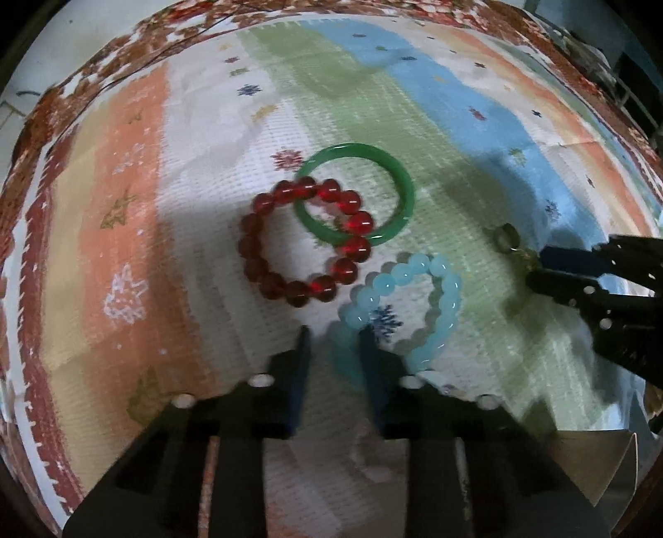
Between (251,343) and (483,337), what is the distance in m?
0.12

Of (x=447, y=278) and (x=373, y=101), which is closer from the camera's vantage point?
(x=447, y=278)

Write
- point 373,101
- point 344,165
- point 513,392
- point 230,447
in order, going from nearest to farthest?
1. point 230,447
2. point 513,392
3. point 344,165
4. point 373,101

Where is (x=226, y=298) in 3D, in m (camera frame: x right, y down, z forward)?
(-0.056, 0.013, 0.122)

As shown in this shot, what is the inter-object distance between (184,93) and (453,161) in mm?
277

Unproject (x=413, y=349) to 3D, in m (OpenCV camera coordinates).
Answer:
(0.039, 0.037, 0.118)

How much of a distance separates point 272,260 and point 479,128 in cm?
21.5

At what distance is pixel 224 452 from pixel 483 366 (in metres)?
0.13

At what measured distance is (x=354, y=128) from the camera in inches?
6.64

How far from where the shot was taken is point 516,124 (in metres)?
0.19

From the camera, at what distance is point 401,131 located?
6.73 inches

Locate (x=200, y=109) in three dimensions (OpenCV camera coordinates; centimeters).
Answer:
(-12.5, -15.2, 17.5)

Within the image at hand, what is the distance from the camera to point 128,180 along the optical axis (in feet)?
0.48

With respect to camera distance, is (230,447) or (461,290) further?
(461,290)

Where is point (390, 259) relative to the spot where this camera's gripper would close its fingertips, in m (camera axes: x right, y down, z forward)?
(0.029, -0.042, 0.004)

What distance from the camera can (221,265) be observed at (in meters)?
0.13

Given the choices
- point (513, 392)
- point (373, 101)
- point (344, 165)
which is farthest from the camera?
point (373, 101)

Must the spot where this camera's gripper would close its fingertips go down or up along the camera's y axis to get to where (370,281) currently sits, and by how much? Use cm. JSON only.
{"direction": "up", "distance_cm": 3.1}

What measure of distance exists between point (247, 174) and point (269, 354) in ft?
0.36

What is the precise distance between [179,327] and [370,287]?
0.338ft

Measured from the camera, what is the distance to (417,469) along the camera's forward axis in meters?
0.04

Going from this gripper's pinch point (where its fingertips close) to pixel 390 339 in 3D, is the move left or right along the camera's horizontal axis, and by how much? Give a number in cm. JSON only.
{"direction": "right", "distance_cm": 2.7}

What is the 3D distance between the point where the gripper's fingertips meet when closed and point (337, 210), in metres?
0.07

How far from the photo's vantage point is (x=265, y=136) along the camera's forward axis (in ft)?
0.53

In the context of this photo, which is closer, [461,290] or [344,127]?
[461,290]

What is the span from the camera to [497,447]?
0.05 m

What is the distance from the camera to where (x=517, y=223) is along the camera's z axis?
0.15 m
